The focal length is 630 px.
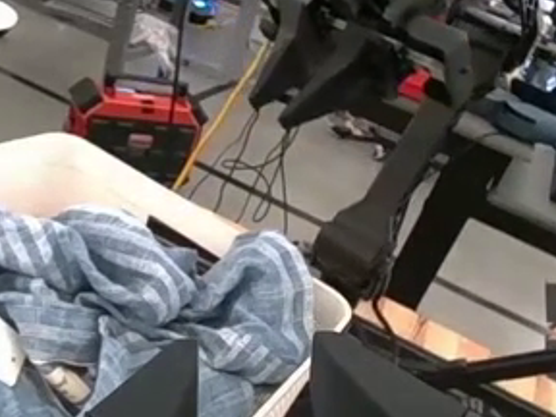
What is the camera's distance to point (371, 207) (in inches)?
28.47

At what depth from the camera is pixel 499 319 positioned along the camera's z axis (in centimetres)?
263.1

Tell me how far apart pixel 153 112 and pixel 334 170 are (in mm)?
1314

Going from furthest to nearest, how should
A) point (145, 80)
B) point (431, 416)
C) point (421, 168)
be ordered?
point (145, 80), point (421, 168), point (431, 416)

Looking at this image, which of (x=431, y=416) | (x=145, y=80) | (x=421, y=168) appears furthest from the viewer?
(x=145, y=80)

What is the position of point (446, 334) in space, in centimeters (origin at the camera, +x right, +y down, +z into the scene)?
(23.1, 17.7, 88.7)

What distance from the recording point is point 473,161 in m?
1.070

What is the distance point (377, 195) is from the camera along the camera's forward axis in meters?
0.726

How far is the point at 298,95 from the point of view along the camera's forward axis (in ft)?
1.462

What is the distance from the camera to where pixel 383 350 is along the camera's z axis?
0.785m

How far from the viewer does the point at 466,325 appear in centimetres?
250.9

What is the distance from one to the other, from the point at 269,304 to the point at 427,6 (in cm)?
21.8

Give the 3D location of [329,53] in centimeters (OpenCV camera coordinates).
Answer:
(3.5, -11.1, 46.8)

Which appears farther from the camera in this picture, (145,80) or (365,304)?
(145,80)

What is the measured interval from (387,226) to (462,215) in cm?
44.3

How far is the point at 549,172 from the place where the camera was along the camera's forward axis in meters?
1.212

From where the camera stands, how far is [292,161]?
11.029 feet

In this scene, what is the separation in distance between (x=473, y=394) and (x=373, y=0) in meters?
0.515

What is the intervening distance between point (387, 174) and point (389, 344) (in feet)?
0.712

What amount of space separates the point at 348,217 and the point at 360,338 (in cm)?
16.4

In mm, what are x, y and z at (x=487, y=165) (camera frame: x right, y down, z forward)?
(332, -67, 1060)
